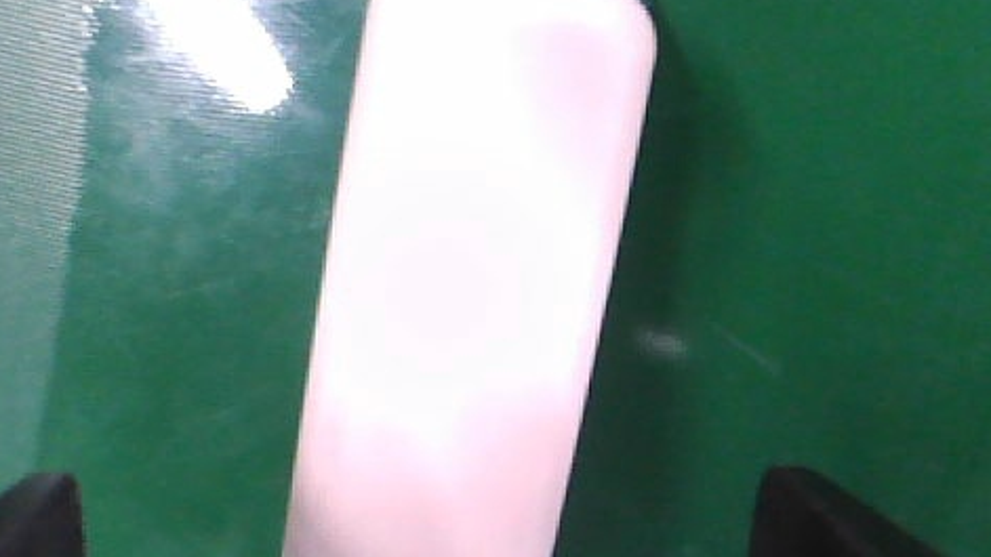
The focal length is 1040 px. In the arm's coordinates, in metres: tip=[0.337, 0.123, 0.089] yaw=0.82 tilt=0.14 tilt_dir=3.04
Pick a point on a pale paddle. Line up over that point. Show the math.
Pale paddle: pixel (461, 345)
Where the gripper would land: (431, 461)
Gap right in the image ≈ 0.003 m
Gap up in the image ≈ 0.017 m
Image right, in the arm's axes = (cos(yaw), sin(yaw)) = (cos(0.82), sin(0.82)) = (0.682, 0.731)
Image up, in the arm's axes = (-sin(yaw), cos(yaw)) = (-0.731, 0.682)
Move = gap right * image right + gap up * image up = 0.003 * (0.682, 0.731) + 0.017 * (-0.731, 0.682) = (-0.010, 0.014) m
Goal = tip + move = (0.337, 0.123) + (-0.010, 0.014) = (0.327, 0.137) m
Distance to move = sqrt((-0.010)^2 + 0.014^2) = 0.017 m
Lined up already (within 0.02 m)? 0.017 < 0.02, so yes
